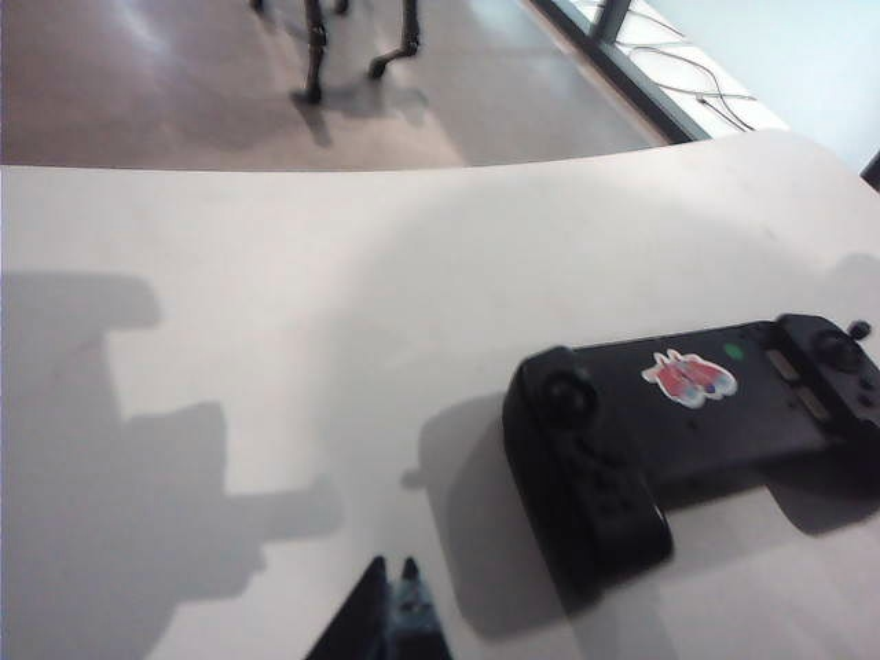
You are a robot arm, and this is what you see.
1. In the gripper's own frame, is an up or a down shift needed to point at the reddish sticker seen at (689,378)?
Down.
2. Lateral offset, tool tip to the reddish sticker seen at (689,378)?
Right 0.130m.
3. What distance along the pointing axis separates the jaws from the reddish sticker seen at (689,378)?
0.208m.
